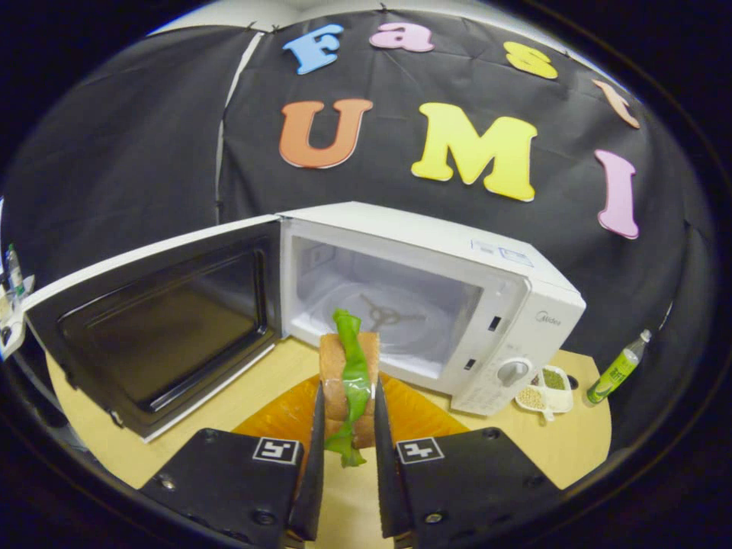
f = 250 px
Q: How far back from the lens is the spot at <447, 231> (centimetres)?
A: Around 42.2 cm
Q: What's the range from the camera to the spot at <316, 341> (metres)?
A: Around 0.418 m
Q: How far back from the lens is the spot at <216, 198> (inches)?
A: Around 33.5 in
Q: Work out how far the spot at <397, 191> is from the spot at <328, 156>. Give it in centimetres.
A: Around 25.1 cm
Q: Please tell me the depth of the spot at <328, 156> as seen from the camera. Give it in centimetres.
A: Around 66.6 cm
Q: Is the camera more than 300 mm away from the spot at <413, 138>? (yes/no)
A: Yes
